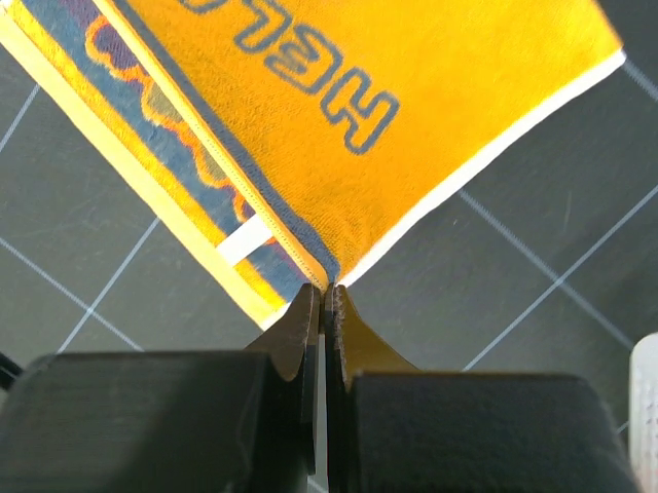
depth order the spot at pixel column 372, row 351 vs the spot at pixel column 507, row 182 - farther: the spot at pixel column 507, row 182
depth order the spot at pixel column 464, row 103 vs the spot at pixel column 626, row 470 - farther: the spot at pixel column 464, row 103
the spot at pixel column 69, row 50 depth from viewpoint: 23cm
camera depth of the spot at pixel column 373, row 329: 26cm
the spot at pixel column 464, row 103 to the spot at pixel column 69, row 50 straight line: 22cm
